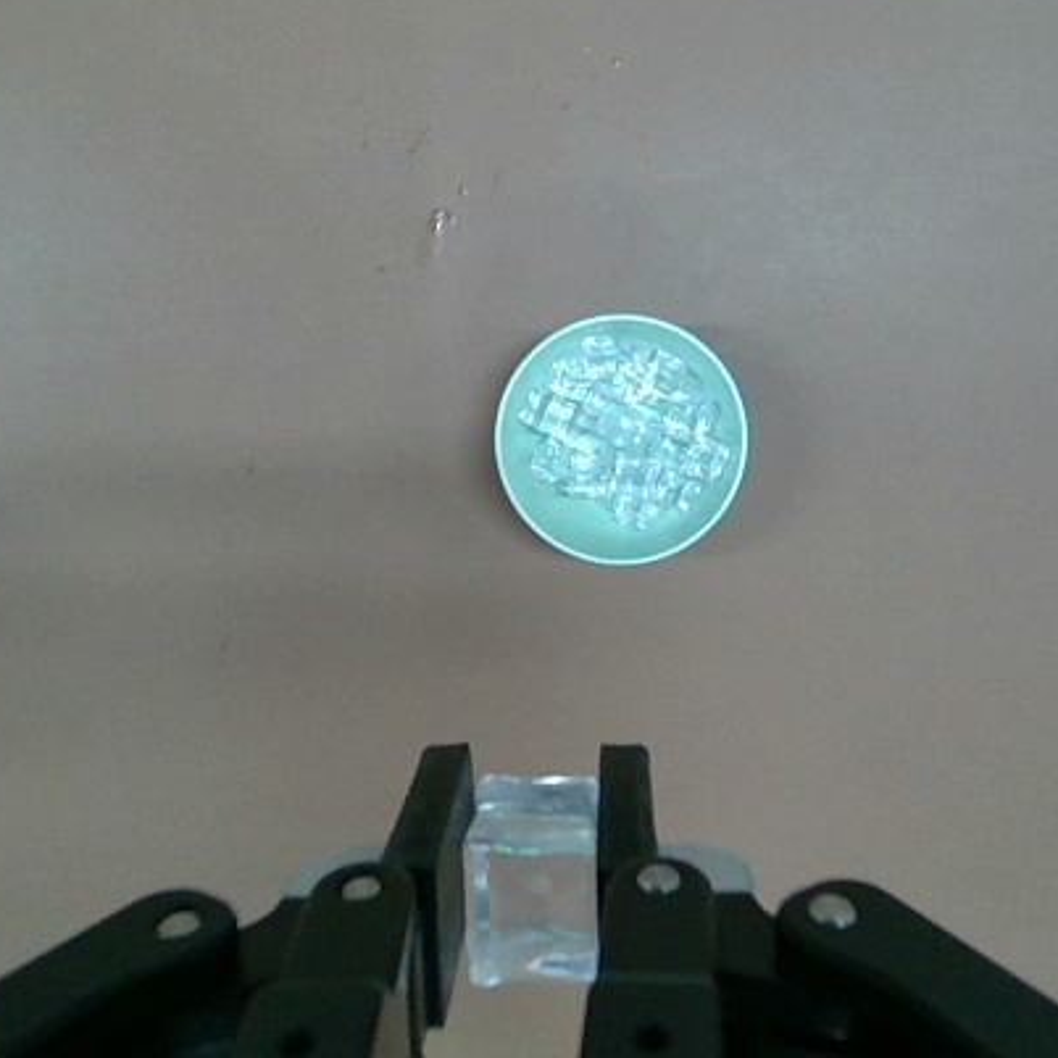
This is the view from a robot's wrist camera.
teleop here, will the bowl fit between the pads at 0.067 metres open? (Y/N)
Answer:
N
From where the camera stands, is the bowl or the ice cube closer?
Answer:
the ice cube
